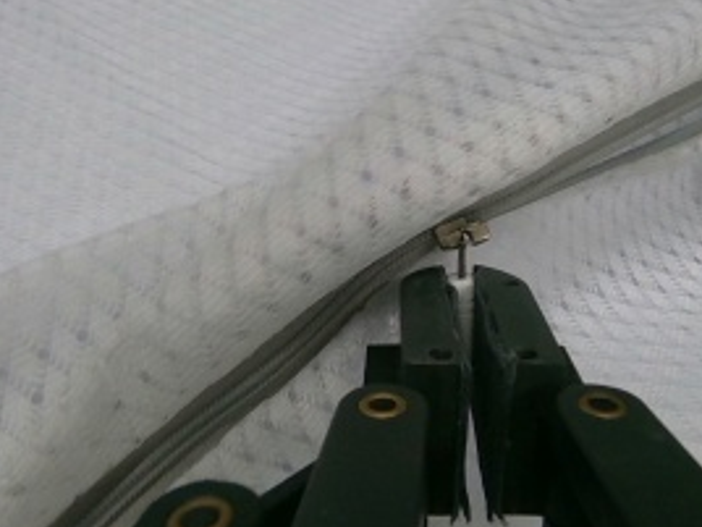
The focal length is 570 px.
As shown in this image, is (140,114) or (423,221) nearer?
(423,221)

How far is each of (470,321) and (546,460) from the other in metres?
0.03

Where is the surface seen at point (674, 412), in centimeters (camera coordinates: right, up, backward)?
(7.7, -3.5, -12.7)

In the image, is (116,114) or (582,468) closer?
(582,468)

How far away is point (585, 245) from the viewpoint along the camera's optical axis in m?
0.14

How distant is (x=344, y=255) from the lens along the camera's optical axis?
0.10m

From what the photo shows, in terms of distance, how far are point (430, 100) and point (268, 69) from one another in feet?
0.34

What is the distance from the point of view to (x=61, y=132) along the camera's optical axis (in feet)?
0.54

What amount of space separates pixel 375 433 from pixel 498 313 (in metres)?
0.03

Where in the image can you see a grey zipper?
(242, 373)

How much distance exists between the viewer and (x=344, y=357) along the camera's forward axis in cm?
11.3

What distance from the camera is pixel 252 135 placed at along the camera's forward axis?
0.17 metres

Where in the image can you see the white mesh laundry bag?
(171, 127)

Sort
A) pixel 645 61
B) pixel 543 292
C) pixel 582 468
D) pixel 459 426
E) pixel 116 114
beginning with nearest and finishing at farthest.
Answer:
pixel 582 468 → pixel 459 426 → pixel 645 61 → pixel 543 292 → pixel 116 114

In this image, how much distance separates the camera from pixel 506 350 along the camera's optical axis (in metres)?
0.07

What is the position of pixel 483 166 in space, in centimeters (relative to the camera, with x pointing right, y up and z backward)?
(2.3, 1.6, -9.6)

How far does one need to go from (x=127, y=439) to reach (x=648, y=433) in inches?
3.13

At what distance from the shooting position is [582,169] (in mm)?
129

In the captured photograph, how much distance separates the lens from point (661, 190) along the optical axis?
14.6cm
